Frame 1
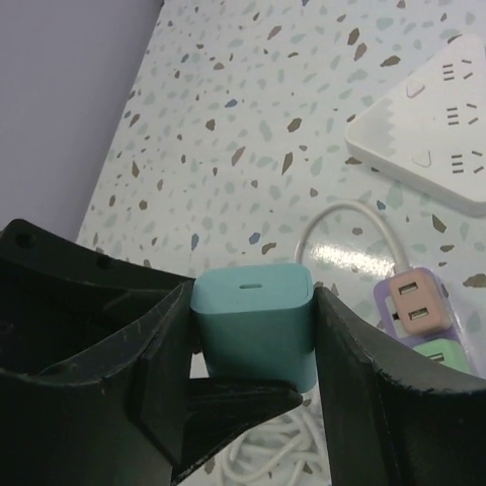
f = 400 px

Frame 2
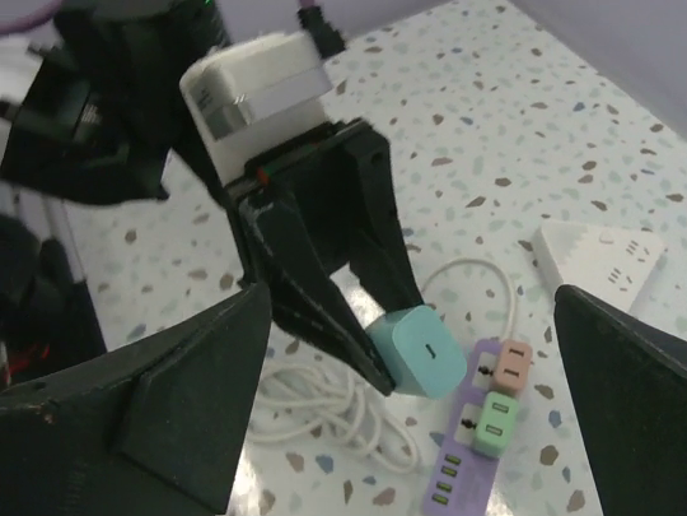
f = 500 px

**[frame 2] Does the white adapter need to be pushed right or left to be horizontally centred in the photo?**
Left

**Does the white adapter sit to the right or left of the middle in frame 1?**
Right

